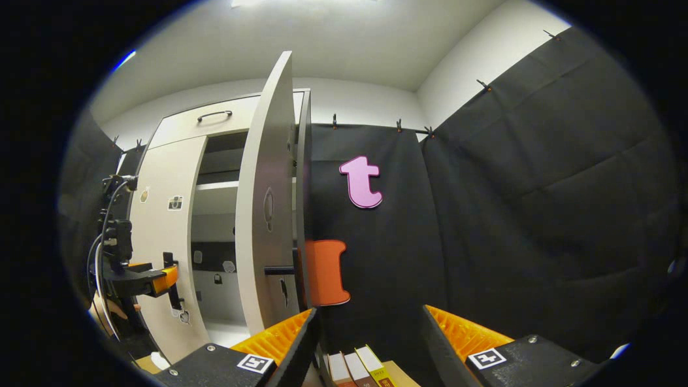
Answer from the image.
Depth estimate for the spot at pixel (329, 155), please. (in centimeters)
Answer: 71.5 centimeters or so.
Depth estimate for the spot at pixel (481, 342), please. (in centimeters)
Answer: 5.9 centimeters or so.
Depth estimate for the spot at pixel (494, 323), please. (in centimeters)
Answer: 35.5 centimeters or so.
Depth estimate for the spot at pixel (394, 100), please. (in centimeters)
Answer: 121.8 centimeters or so.
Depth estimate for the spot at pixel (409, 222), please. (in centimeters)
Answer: 66.2 centimeters or so.
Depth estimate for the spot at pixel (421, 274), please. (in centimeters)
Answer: 60.0 centimeters or so.
